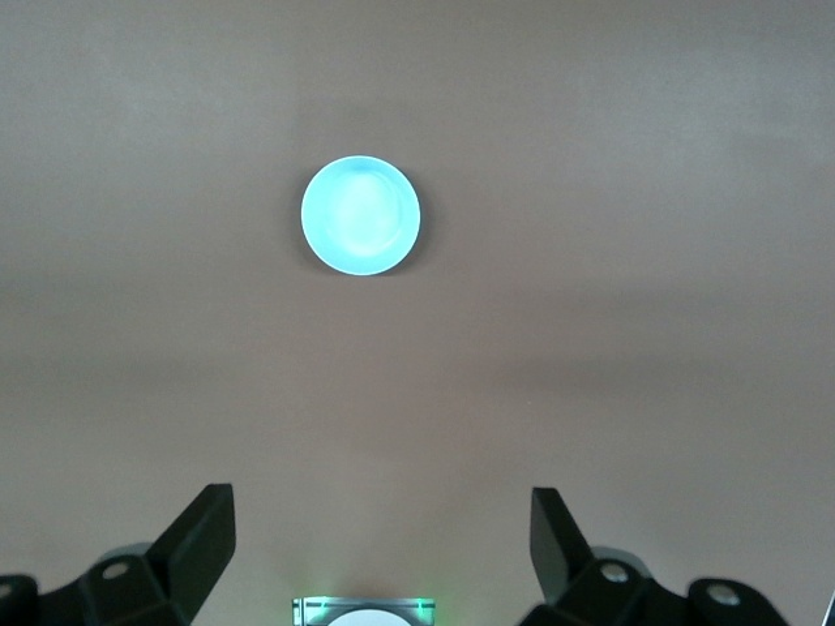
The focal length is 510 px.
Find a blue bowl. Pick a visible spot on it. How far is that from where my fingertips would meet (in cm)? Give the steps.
Where the fingertips would meet: at (387, 498), depth ~ 16.4 cm
Blue bowl: at (359, 214), depth ~ 55.2 cm
Ahead = object depth - fingertip depth = 55.2 - 16.4 = 38.8 cm
Right of the fingertips ~ -5.6 cm
Down from the fingertips ~ -16.9 cm
Distance = sqrt(ahead**2 + right**2 + down**2) = sqrt(38.8**2 + (-5.6)**2 + (-16.9)**2) = 42.7 cm
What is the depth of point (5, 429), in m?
0.60
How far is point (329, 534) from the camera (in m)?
0.66
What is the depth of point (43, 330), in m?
0.57
